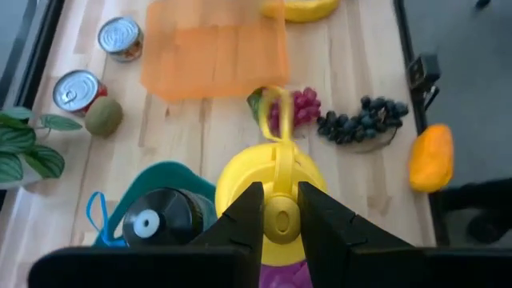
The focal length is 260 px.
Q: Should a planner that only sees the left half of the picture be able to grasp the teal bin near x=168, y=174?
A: yes
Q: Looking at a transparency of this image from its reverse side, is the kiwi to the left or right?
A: right
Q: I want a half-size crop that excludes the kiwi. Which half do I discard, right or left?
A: left
